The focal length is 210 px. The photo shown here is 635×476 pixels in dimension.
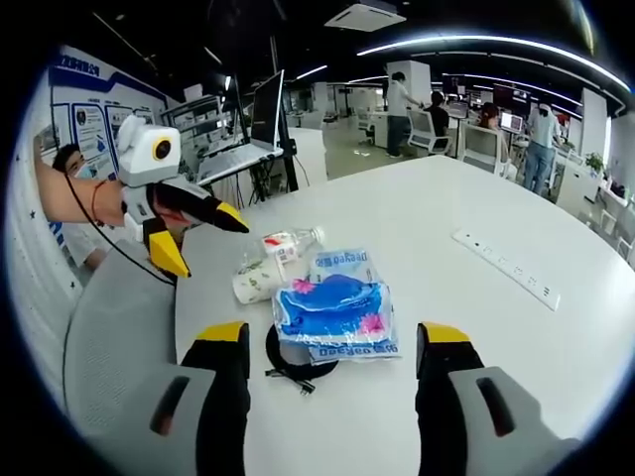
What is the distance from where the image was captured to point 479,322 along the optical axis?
0.754 ft

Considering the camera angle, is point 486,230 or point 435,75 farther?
point 435,75

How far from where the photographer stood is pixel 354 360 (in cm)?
18.8

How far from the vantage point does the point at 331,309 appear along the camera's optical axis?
23.6 centimetres

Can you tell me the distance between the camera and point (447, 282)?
0.307m

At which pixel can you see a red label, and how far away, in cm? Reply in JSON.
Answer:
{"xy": [288, 243], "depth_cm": 37.0}

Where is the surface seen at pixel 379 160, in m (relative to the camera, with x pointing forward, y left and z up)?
(3.305, -0.862, 1.196)

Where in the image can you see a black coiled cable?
(293, 362)

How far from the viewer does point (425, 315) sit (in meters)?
0.265

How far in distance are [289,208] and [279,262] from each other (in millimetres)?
296

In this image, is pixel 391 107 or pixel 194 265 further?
pixel 391 107

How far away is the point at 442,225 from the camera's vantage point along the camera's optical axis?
1.453 feet

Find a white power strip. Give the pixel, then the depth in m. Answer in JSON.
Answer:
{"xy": [506, 268], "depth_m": 0.299}

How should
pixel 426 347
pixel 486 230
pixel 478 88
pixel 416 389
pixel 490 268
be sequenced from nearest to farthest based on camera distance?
pixel 426 347 → pixel 416 389 → pixel 490 268 → pixel 486 230 → pixel 478 88

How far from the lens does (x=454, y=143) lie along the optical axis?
2.644 meters

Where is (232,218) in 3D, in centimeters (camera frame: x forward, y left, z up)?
(19.1, 9.4, 1.2)

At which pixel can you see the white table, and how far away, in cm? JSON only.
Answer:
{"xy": [446, 208], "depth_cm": 50.1}

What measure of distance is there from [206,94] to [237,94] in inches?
133.52

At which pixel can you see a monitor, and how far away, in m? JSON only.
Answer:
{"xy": [268, 109], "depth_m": 0.553}

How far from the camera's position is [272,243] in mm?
360

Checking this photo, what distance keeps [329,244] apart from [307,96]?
208.07 inches

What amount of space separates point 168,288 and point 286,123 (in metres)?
0.597
